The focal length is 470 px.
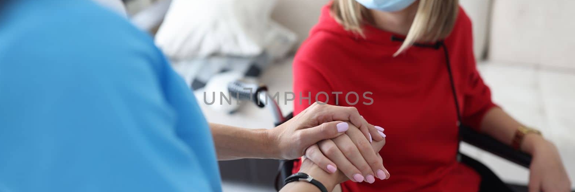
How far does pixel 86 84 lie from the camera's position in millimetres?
294

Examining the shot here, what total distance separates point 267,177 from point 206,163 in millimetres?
638

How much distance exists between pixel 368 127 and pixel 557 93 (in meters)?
1.04

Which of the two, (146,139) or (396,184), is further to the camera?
(396,184)

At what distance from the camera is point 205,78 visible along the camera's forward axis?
148 centimetres

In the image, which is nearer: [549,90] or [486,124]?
[486,124]

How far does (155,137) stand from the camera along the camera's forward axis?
325mm

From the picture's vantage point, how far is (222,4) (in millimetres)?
1516

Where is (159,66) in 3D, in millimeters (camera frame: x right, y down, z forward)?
(-95, -22, 346)

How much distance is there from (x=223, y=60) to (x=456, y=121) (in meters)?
0.85

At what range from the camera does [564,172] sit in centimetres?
87

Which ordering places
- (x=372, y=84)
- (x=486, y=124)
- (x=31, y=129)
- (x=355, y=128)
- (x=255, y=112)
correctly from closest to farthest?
1. (x=31, y=129)
2. (x=355, y=128)
3. (x=372, y=84)
4. (x=486, y=124)
5. (x=255, y=112)

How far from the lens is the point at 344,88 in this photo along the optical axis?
0.75 meters

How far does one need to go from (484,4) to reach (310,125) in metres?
1.09

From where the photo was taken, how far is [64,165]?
0.30 metres

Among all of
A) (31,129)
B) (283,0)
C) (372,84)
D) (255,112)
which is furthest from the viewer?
(283,0)

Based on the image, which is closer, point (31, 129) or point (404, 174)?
point (31, 129)

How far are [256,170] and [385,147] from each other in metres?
0.41

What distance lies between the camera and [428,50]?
2.78 ft

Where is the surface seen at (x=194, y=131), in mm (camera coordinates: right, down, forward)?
(-74, 28, 372)

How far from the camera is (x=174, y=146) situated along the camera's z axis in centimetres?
34

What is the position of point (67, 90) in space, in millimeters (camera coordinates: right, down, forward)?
(-136, -3, 290)

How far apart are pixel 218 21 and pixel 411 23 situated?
83cm
